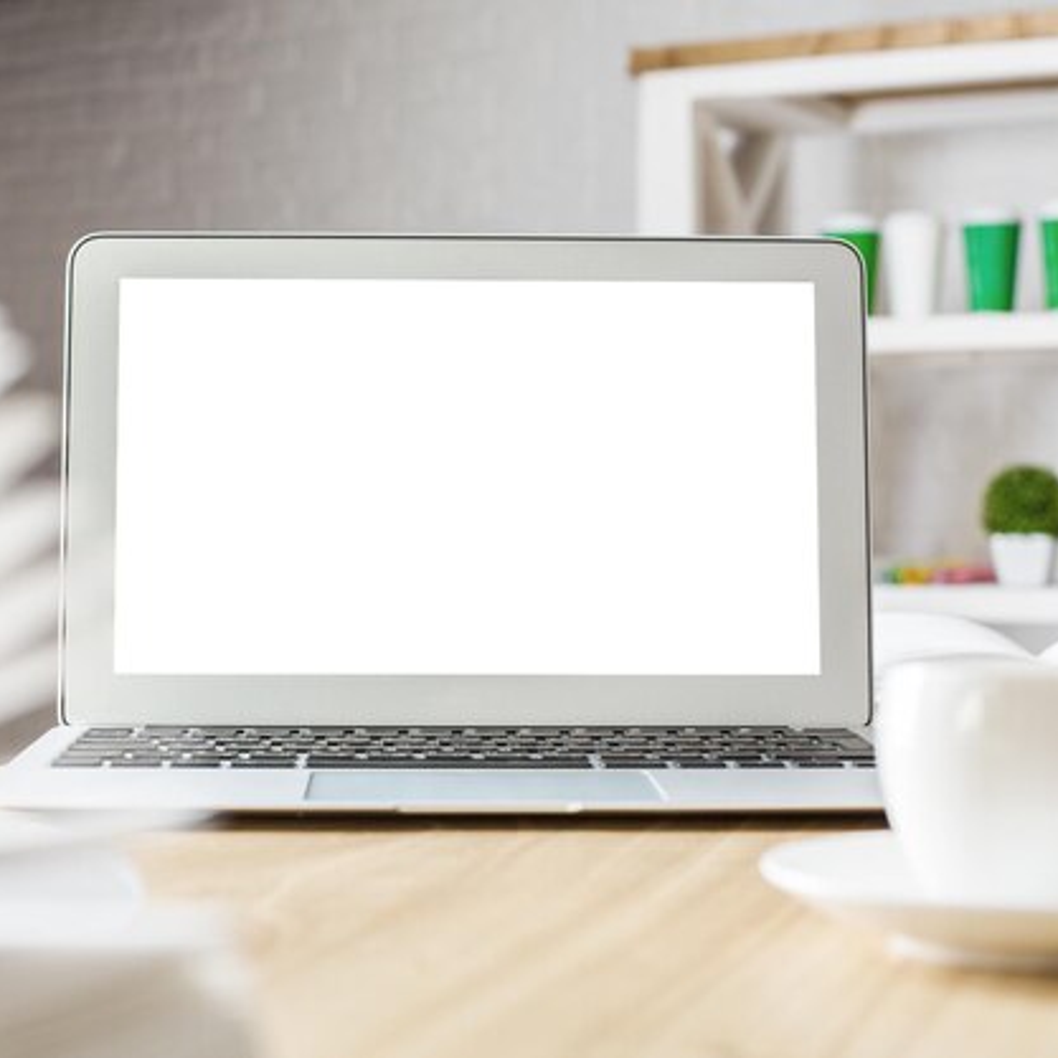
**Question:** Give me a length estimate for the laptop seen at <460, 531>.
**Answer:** 31.4 cm

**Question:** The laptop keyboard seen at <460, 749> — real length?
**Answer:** 29.8 cm

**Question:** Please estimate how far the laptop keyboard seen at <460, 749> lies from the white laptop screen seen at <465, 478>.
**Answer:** 12.0 cm

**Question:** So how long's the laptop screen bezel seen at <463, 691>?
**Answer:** 31.3 cm

